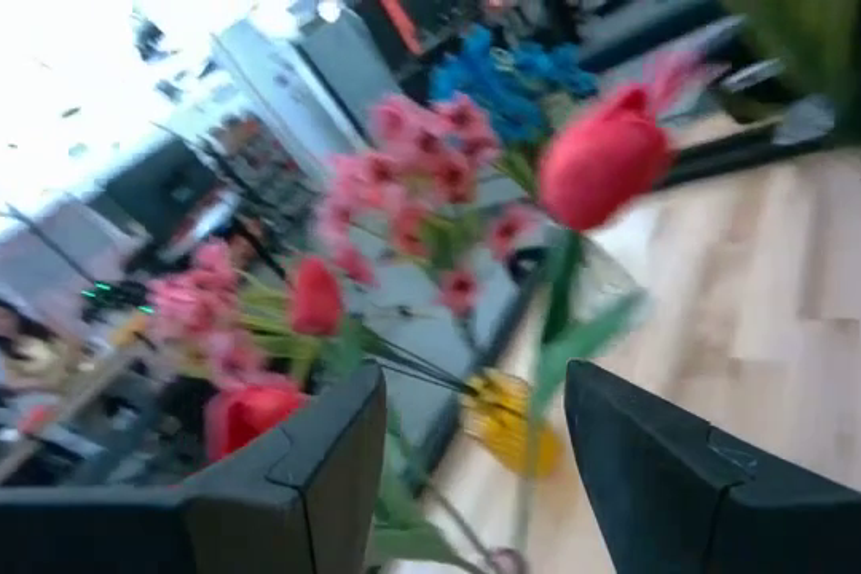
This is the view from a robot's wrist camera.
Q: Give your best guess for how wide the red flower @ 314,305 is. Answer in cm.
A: 2.7
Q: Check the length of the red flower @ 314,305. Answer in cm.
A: 4.3
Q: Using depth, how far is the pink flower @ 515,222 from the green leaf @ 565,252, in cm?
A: 11.4
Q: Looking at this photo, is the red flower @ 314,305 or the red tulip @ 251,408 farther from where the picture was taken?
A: red flower
